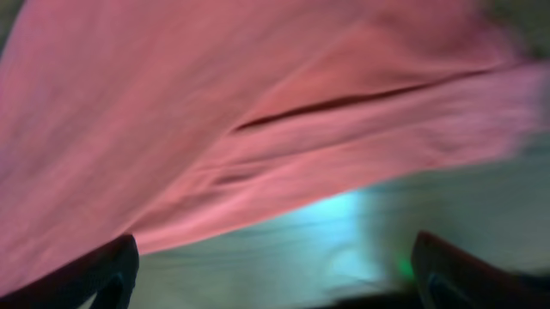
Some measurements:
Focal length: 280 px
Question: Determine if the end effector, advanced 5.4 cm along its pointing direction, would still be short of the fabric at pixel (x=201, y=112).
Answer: yes

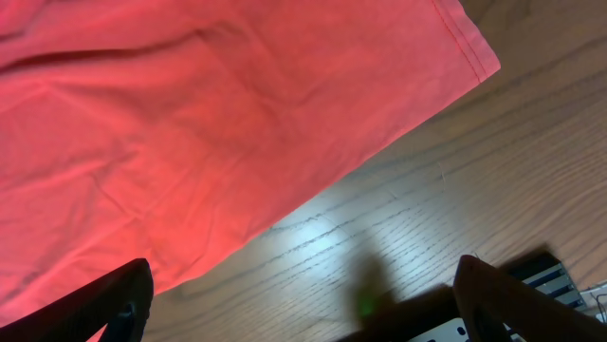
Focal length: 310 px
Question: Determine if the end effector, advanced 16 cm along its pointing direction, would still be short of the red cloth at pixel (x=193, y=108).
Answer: yes

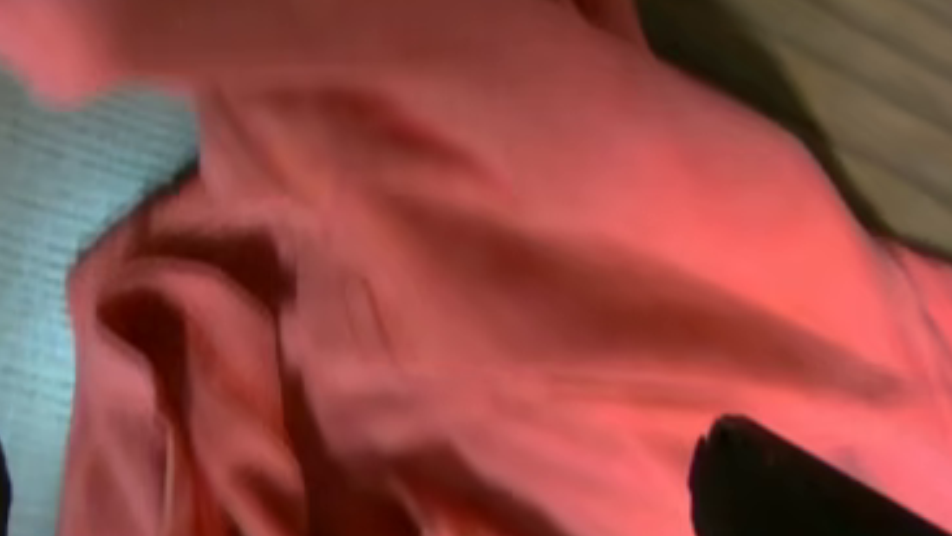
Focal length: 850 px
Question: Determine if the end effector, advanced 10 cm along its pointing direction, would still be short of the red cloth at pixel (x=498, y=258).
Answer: no

